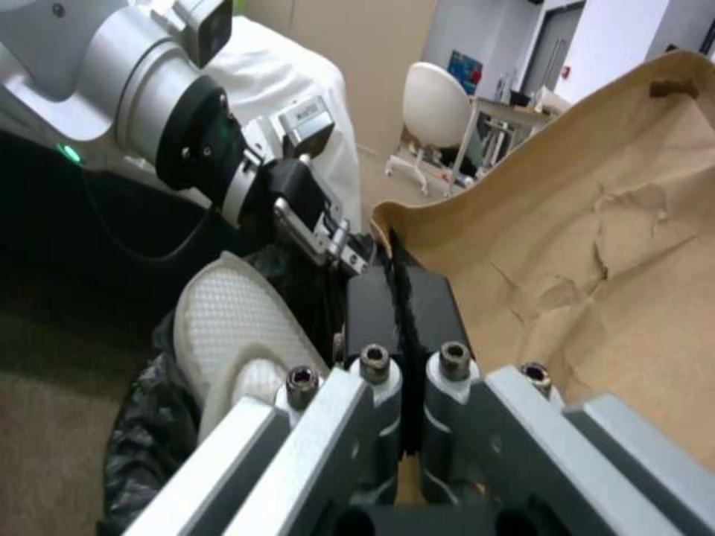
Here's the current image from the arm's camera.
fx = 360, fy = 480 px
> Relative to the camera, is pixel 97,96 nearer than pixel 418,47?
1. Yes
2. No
1.
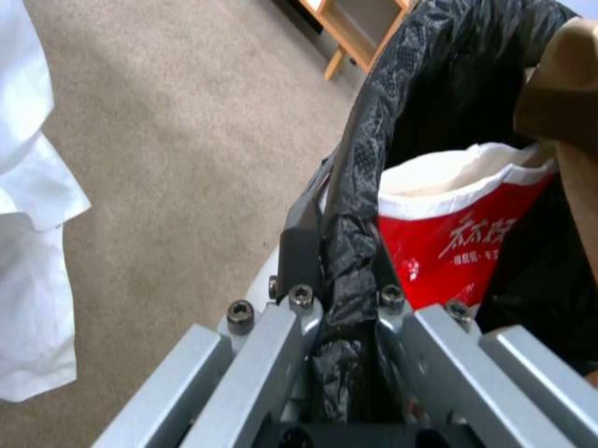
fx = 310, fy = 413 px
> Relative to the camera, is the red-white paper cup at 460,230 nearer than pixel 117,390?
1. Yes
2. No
1.
